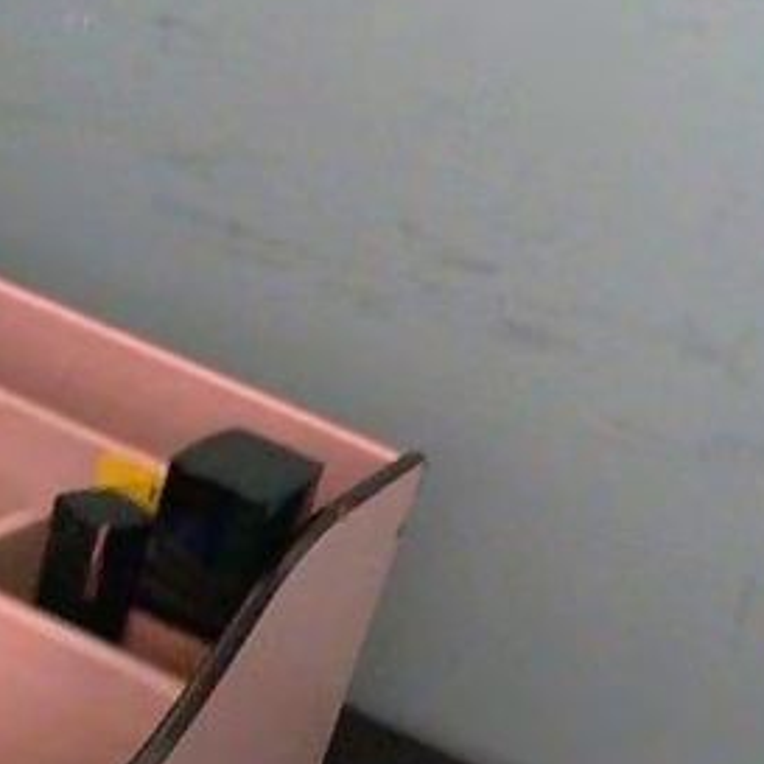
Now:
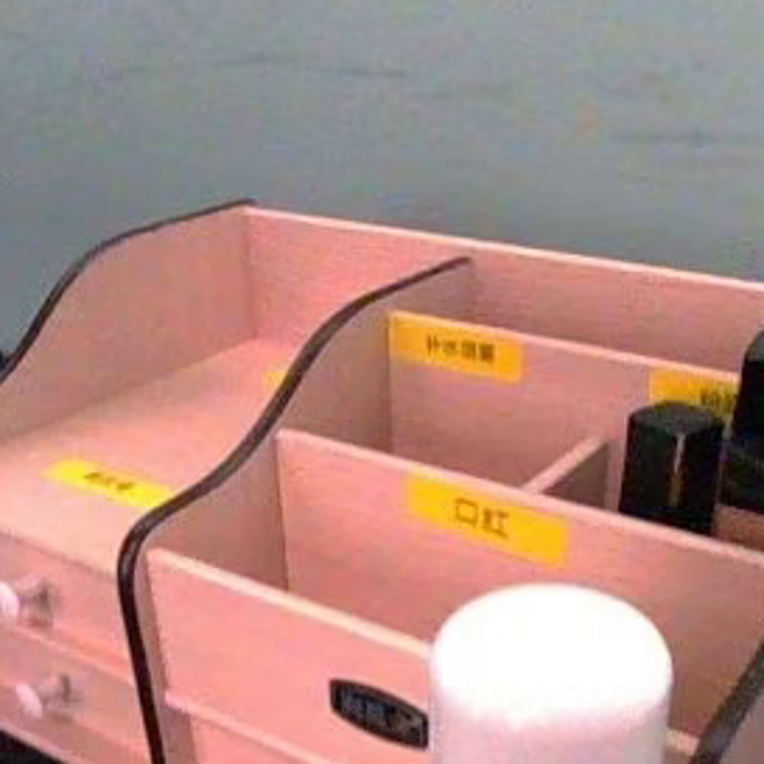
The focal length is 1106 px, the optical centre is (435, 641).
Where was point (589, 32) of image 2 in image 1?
[140, 88]
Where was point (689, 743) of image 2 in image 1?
out of view
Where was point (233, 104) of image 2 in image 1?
out of view
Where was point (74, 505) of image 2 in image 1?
out of view
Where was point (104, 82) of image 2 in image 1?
out of view
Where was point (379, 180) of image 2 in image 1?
out of view
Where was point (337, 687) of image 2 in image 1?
out of view
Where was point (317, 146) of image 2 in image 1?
out of view
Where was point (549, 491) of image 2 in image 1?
out of view
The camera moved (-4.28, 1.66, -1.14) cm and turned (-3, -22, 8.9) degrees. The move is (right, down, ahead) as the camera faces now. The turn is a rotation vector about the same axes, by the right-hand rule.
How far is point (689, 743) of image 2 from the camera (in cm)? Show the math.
In image 1: out of view, so can't triangulate
Depth by eye ~ 22.6 cm
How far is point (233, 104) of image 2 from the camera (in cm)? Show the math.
In image 1: out of view, so can't triangulate
Depth by eye ~ 52.9 cm
